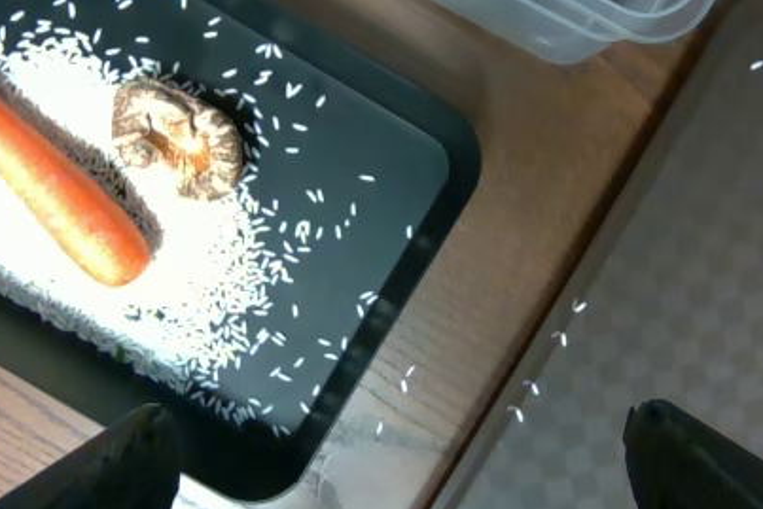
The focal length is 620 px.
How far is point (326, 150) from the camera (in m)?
0.289
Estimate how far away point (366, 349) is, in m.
0.291
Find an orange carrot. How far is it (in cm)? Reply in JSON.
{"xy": [86, 220], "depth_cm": 26.1}
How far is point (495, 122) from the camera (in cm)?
29.2
